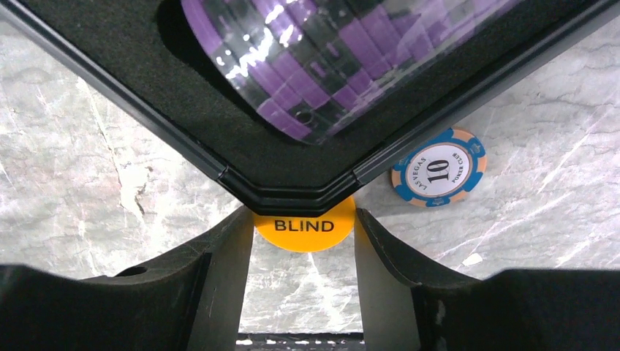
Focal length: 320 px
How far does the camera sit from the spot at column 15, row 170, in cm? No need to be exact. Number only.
14
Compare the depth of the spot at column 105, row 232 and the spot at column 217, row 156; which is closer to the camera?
spot at column 217, row 156
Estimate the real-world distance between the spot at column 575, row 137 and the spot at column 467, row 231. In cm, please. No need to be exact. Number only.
6
